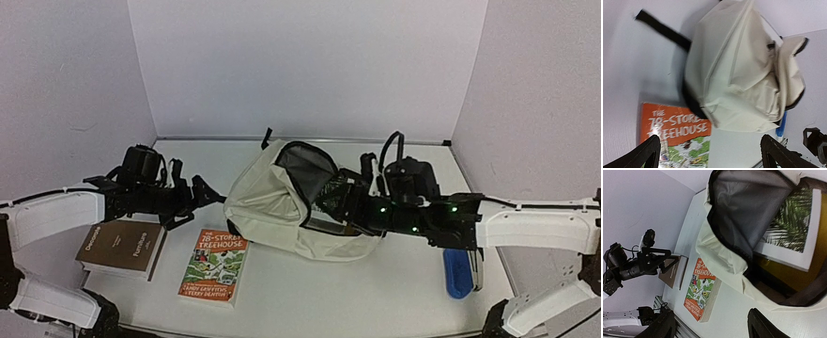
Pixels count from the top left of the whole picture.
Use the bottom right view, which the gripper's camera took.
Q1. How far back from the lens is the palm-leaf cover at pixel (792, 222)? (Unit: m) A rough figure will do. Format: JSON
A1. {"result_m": 0.19}

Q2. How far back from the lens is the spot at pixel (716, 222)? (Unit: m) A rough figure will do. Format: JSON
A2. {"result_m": 0.22}

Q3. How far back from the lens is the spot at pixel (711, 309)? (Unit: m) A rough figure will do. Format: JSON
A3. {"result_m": 0.35}

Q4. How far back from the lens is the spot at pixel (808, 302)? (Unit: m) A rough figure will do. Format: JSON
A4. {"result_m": 0.15}

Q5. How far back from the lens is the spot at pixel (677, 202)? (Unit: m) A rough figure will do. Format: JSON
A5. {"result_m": 0.72}

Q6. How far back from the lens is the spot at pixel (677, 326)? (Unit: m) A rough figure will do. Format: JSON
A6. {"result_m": 0.44}

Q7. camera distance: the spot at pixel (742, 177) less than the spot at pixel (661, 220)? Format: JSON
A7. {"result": true}

